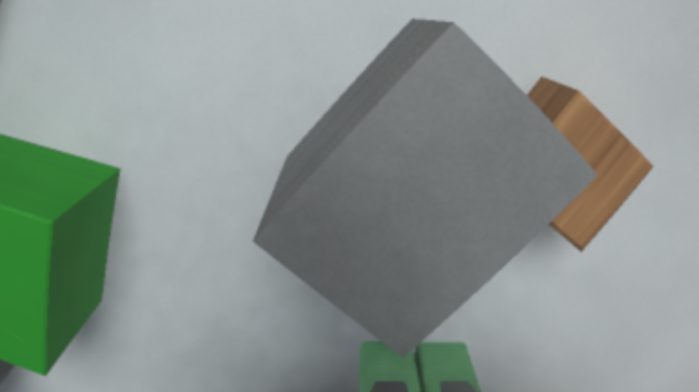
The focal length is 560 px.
Query: how far do the fingers have to go forward to get to the cube at pixel (598, 151)
In inches, please. Leave out the unit.
Result: 0.8
Query: What translation, sideways and vertical only, points the jaws at the cube at pixel (598, 151) in inches?
Result: 1.6 to the right, 1.5 up
